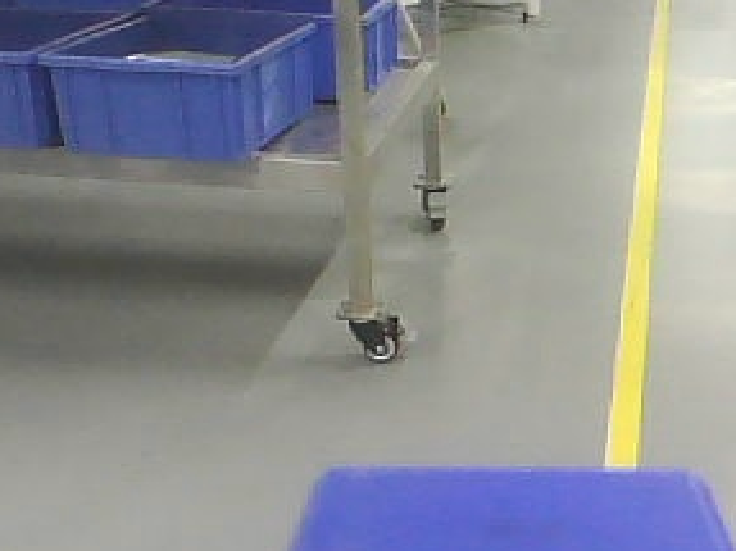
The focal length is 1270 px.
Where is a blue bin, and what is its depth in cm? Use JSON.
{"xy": [188, 83], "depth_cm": 206.7}
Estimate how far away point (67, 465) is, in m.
2.025
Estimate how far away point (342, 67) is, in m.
2.080
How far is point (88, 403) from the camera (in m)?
2.200
